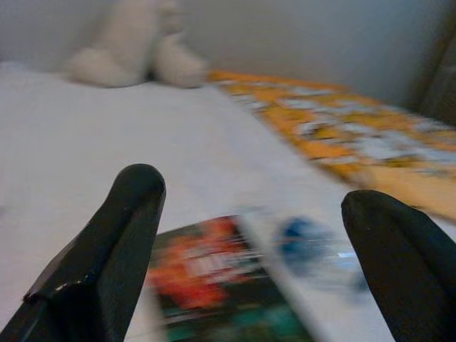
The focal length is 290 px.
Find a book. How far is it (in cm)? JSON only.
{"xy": [216, 291], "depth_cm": 31.0}
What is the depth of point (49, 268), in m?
0.06
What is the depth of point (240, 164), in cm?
59.8
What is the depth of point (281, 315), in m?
0.30
